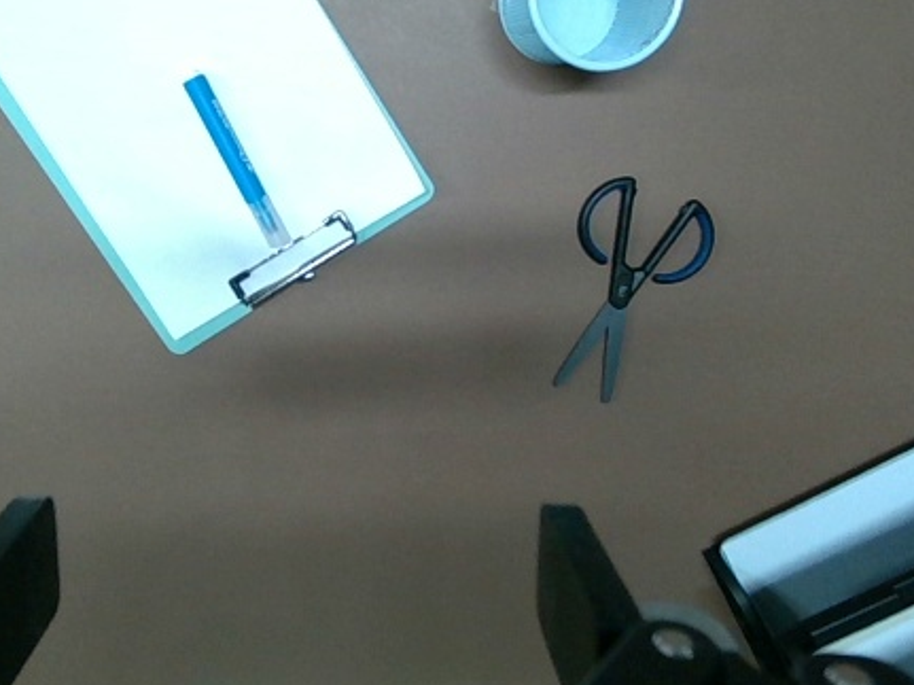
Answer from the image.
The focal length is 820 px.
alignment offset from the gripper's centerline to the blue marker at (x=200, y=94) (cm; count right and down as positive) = -9, -10
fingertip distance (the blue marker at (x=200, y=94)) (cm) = 42
